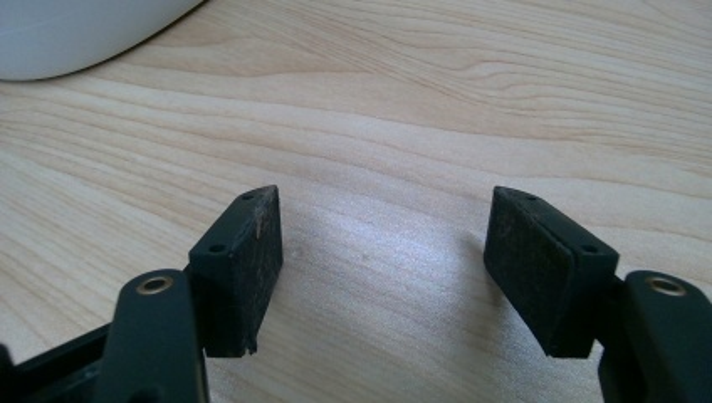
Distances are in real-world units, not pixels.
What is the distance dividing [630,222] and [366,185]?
3.34 inches

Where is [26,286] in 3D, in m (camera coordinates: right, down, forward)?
(-0.094, 0.024, 0.104)

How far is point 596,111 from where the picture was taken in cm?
13.7

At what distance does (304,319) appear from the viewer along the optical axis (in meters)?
0.101

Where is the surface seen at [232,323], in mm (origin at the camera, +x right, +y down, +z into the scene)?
(-23, 22, 67)

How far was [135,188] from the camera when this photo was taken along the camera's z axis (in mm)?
120

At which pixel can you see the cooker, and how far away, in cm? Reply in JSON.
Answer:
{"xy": [74, 34], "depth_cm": 13.3}

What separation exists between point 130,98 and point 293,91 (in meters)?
0.062

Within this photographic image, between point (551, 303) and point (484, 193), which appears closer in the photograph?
point (551, 303)

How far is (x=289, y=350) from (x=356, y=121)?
0.264 ft

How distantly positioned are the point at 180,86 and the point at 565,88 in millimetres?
151

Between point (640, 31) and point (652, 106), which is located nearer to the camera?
point (652, 106)

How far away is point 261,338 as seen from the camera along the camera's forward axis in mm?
98

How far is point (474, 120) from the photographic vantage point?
0.135 meters

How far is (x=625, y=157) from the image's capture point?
12.7 cm

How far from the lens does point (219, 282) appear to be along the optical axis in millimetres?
65

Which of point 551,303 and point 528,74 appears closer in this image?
point 551,303

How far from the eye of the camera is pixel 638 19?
163 millimetres
